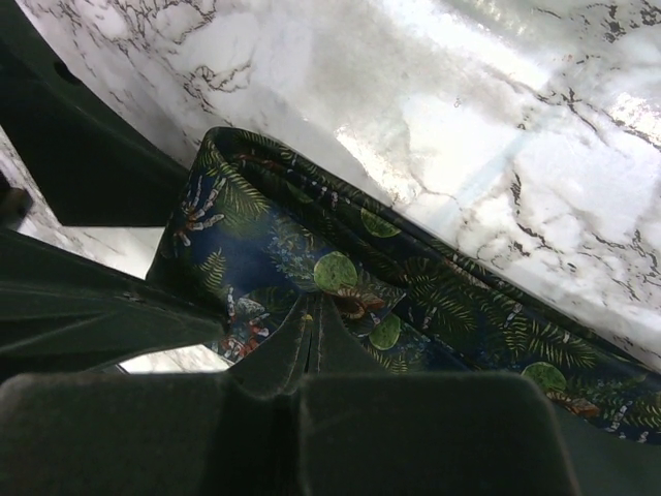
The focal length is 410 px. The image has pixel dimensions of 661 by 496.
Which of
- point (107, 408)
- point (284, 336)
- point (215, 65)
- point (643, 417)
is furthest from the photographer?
point (215, 65)

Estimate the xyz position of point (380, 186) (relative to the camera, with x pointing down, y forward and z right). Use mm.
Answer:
(-24, 153, 18)

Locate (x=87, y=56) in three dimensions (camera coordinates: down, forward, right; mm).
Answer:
(-92, 189, -116)

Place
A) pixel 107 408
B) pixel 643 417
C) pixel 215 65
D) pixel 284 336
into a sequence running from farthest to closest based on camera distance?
1. pixel 215 65
2. pixel 643 417
3. pixel 284 336
4. pixel 107 408

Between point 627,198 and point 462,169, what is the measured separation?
1.97 inches

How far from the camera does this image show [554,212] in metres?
0.132

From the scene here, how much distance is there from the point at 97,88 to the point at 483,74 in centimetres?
17.6

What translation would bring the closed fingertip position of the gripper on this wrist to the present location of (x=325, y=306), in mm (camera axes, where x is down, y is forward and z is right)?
(-2, -21, 4)

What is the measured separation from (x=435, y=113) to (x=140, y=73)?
0.133 m

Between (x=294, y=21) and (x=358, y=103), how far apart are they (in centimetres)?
3.8

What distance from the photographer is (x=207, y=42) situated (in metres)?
0.162

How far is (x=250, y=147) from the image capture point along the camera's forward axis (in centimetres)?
15.8

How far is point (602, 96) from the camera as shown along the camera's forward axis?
0.383 feet

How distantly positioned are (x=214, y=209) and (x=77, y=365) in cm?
6.7

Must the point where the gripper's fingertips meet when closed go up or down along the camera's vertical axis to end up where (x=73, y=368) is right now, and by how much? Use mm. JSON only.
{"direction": "down", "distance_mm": 18}

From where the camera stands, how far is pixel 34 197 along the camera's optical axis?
0.801 ft

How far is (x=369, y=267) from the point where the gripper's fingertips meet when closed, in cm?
2.5

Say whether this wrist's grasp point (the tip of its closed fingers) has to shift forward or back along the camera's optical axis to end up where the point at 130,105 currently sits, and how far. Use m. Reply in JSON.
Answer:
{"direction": "forward", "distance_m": 0.040}

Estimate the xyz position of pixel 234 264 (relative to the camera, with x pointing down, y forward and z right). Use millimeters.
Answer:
(5, 139, -34)

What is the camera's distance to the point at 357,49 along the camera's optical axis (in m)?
0.140

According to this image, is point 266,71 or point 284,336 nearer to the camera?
point 284,336

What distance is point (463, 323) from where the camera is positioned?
146 mm

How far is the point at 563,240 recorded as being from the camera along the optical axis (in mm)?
134

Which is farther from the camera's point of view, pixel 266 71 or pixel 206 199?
pixel 266 71

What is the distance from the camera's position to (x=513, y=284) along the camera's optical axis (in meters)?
0.145

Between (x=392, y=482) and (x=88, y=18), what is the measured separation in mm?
227
